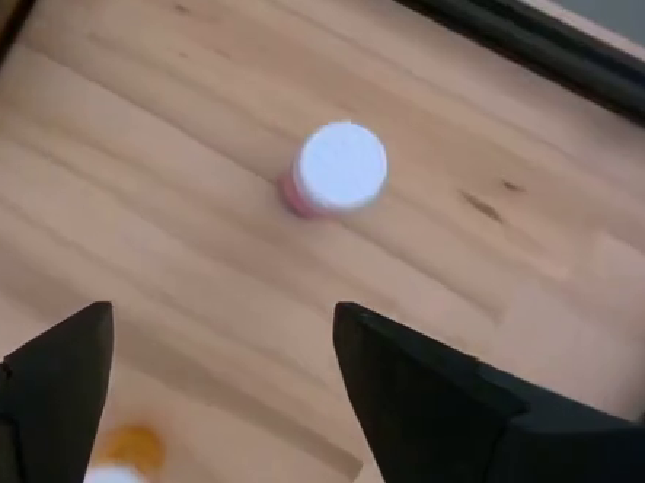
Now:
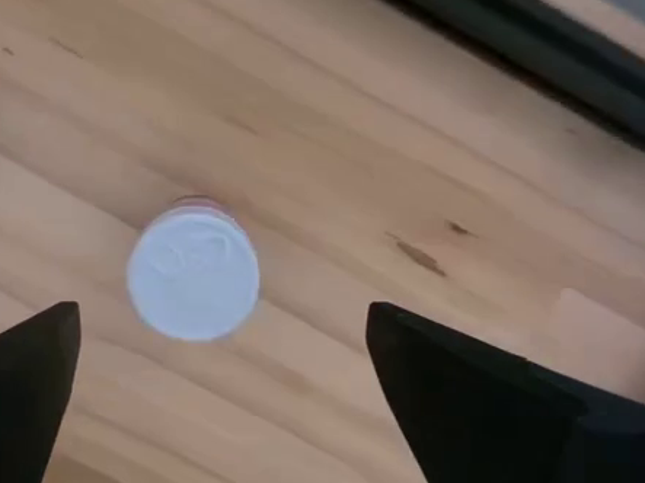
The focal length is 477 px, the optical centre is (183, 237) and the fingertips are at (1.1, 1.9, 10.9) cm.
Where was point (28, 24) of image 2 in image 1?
[197, 37]
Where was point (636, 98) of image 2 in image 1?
[637, 84]
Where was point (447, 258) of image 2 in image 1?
[504, 208]
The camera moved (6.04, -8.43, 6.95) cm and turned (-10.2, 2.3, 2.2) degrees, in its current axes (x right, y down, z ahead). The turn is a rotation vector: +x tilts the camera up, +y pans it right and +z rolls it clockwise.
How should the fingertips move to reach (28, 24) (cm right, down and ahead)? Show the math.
In image 1: (197, 37)
Lens distortion: small
Without the rotation = (197, 37) rotated by (10.2, -2.3, -2.2) degrees = (168, -72)
Disparity in x = 168 − 28 = 140 px
Pixels from centre = 168 − 183 = -15 px
Depth = (focal length × move right − pixels from centre × move ahead) ÷ disparity = (477 × 6.04 − (-15) × 6.95) ÷ 140 = (2881.08 − (-104.25)) ÷ 140 = 2985.33 ÷ 140 = 21.3 cm
Right of the camera = (x − centre x) × depth ÷ focal length = (28 − 183) × 21.3 ÷ 477 = -6.9 cm
Down from the camera = (y − centre y) × depth ÷ focal length = (24 − 237) × 21.3 ÷ 477 = -9.5 cm
From the fingertips = (right, down, depth) − fingertips = (-6.9, -9.5, 21.3) − (1.1, 1.9, 10.9) = (-8.0, -11.4, 10.4) cm
Between the fingers? no
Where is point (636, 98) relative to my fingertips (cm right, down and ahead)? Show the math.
In image 1: (637, 84)
Lens distortion: small
Without the rotation = (637, 84) rotated by (10.2, -2.3, -2.2) degrees = (628, -27)
Disparity in y = -27 − 98 = -125 px
Pixels from centre = -27 − 237 = -264 px
Depth = (focal length × move down − pixels from centre × move ahead) ÷ disparity = (477 × (-8.43) − (-264) × 6.95) ÷ (-125) = (-4021.11 − (-1834.8)) ÷ (-125) = -2186.31 ÷ (-125) = 17.5 cm
Right of the camera ≈ 16.8 cm
Down from the camera ≈ -5.2 cm
From the fingertips = (right, down, depth) − fingertips = (16.8, -5.2, 17.5) − (1.1, 1.9, 10.9) = (15.7, -7.1, 6.6) cm
Between the fingers? no
